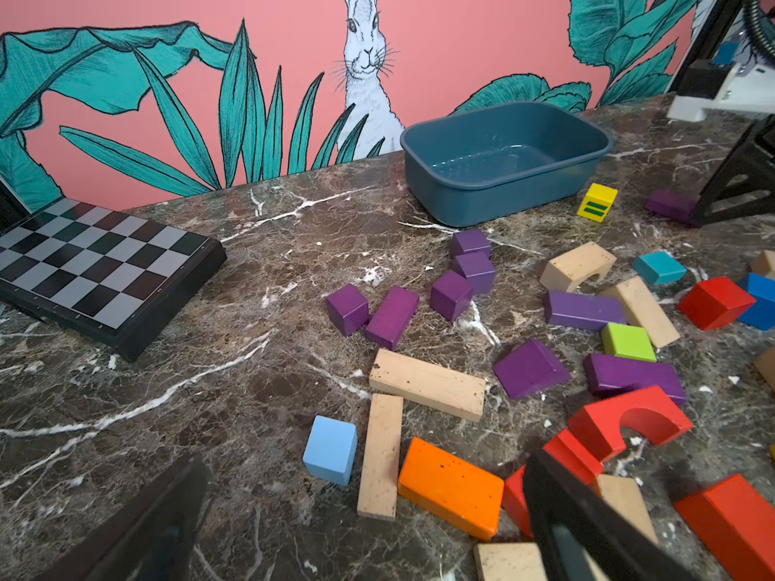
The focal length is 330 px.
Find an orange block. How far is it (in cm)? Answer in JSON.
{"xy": [446, 485], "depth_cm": 19.8}
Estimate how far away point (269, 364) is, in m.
0.29
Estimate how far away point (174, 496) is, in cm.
8.0
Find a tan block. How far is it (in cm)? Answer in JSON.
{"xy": [588, 261], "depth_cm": 31.6}
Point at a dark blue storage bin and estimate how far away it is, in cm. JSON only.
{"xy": [498, 160], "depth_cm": 49.9}
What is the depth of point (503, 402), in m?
0.26
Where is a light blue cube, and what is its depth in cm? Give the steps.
Location: (333, 436)
Edges: (307, 444), (354, 456)
Apparent size = √((354 - 307)² + (456 - 444)²) = 49 px
Actual size ≈ 3.2 cm
Depth = focal length × actual size / apparent size = 330 × 3.2 / 49 = 21.6 cm
